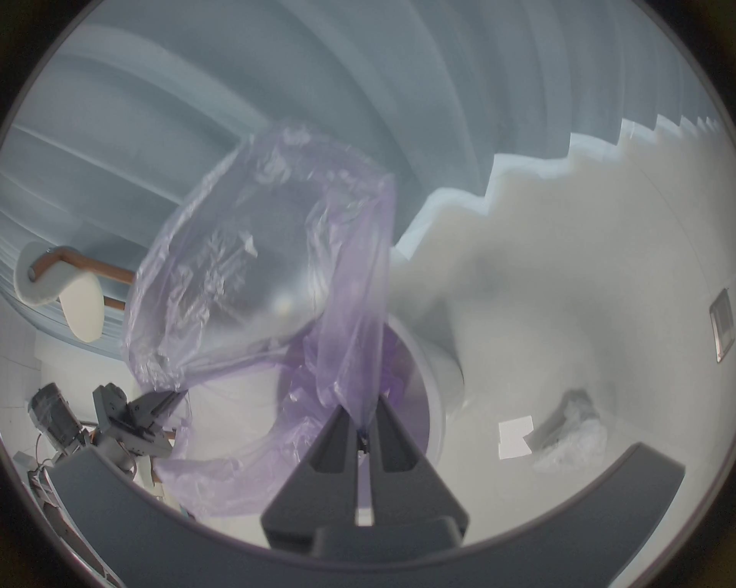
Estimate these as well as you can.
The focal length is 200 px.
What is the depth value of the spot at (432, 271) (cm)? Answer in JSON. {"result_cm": 41.4}
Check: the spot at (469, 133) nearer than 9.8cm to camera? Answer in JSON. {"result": false}
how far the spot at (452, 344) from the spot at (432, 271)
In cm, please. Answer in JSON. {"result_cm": 15.9}
